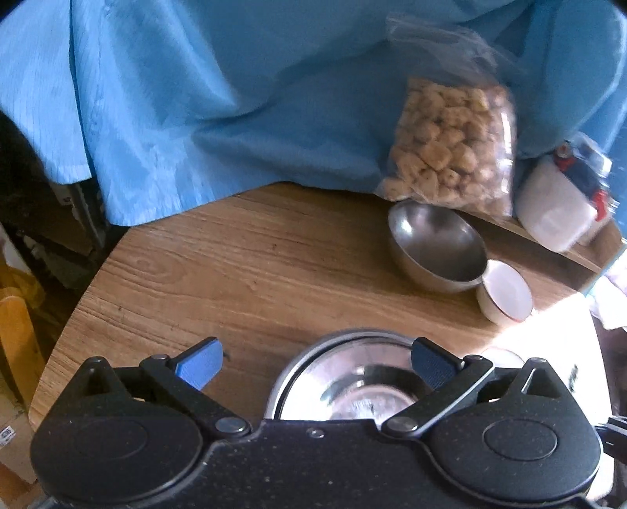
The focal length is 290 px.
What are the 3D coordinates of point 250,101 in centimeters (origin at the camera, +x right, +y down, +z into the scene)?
(-7.6, -19.5, 29.8)

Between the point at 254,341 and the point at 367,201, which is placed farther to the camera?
the point at 367,201

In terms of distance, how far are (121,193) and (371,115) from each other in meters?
0.295

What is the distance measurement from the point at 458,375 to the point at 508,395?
2.2 cm

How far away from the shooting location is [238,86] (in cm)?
27.5

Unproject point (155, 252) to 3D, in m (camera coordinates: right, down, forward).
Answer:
(-0.168, -0.017, 0.274)

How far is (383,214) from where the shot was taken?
0.378 metres

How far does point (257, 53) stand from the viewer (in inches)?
9.52

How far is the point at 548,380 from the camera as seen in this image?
0.240 ft

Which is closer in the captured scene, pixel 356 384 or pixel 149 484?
pixel 149 484

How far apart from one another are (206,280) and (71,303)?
53.4 cm

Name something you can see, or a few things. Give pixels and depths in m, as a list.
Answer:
- white container (560, 208): 0.259 m
- steel bowl (439, 251): 0.317 m
- blue cloth (235, 98): 0.286 m

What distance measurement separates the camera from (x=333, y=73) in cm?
29.1

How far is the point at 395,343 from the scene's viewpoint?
228 mm

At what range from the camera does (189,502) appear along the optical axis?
0.112ft

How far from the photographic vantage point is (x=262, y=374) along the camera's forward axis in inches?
8.78

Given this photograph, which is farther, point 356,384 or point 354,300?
point 354,300

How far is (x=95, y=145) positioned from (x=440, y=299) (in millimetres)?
378
